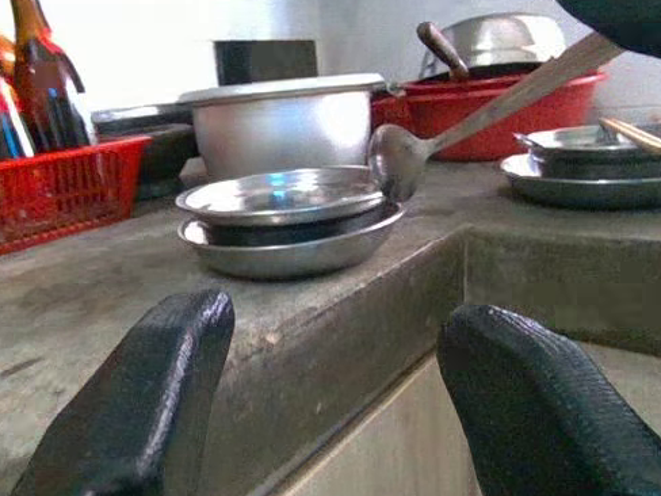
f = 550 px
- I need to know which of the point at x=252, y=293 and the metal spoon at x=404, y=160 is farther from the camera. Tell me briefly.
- I think the metal spoon at x=404, y=160.
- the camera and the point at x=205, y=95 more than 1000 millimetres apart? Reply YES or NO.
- NO.
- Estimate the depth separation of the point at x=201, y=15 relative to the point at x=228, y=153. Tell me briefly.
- That's about 319 millimetres.
